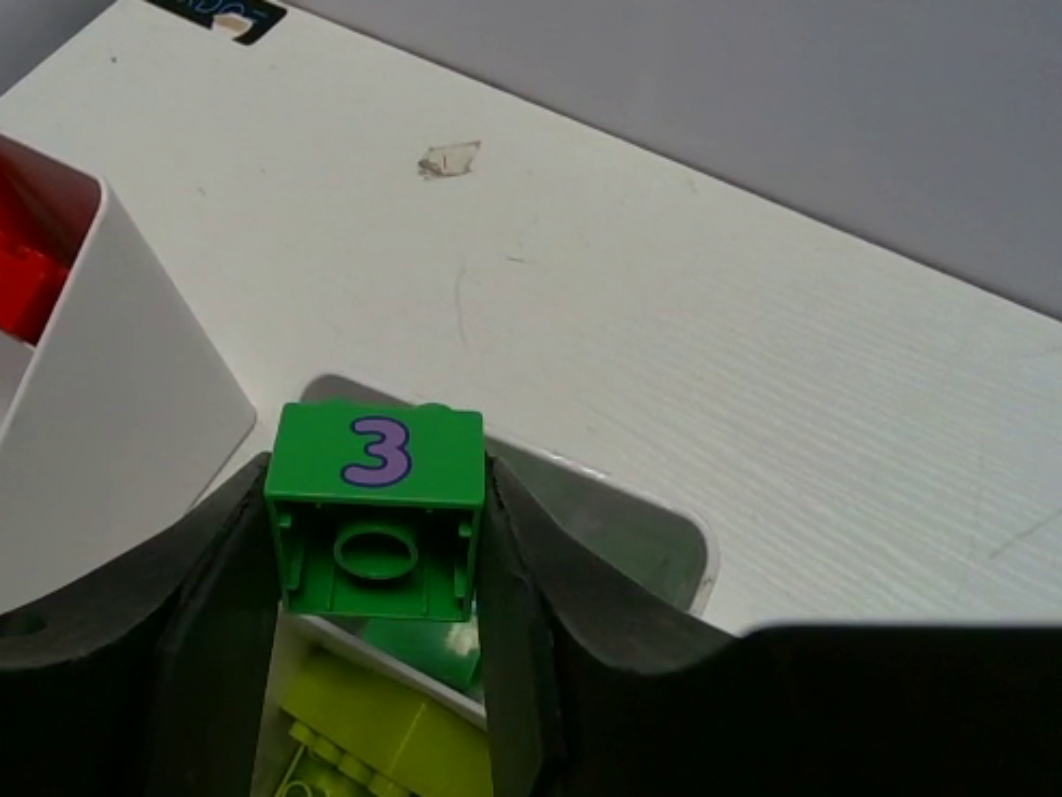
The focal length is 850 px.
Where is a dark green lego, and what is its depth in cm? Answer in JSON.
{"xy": [375, 487], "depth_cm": 12.6}
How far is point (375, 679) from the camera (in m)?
0.209
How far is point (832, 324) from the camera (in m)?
0.321
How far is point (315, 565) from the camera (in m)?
0.140
